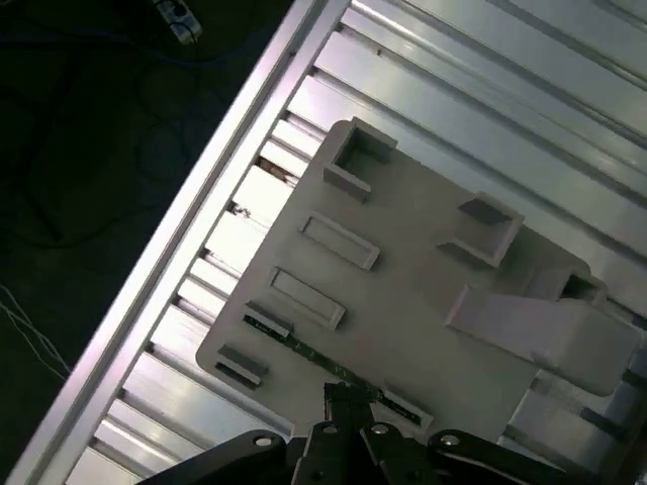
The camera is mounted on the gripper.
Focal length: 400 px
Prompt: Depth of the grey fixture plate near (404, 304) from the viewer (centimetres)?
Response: about 28.6 cm

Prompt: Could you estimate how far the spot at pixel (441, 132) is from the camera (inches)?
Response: about 11.7 in

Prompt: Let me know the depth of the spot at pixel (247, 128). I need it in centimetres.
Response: about 30.5 cm

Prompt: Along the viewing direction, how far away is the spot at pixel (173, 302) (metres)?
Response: about 0.297 m

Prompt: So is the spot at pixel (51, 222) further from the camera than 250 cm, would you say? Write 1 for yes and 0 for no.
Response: 0

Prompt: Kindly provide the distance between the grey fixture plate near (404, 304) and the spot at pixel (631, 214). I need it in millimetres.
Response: about 184 mm

